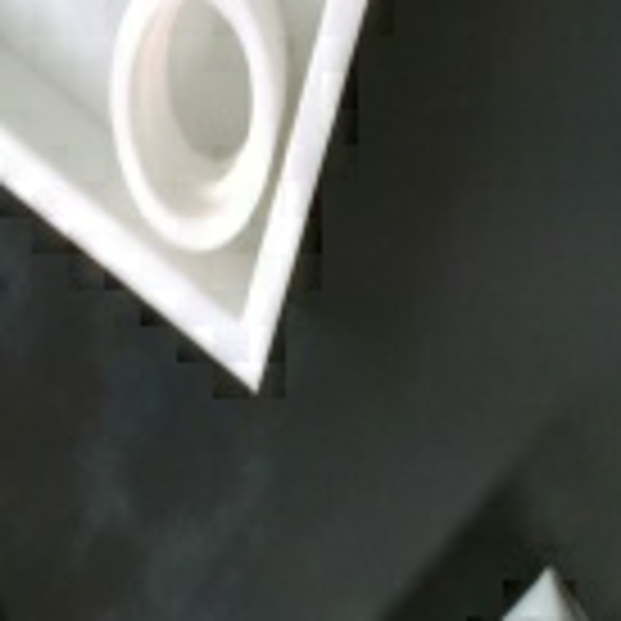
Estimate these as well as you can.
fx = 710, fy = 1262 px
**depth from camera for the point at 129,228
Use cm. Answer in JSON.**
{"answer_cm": 14}

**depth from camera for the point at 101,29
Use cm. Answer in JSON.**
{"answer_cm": 16}

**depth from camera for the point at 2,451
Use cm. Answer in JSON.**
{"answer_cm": 19}

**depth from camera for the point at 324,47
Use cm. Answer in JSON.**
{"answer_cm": 13}

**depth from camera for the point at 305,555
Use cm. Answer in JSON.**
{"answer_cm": 19}

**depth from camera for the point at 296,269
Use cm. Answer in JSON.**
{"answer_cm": 17}

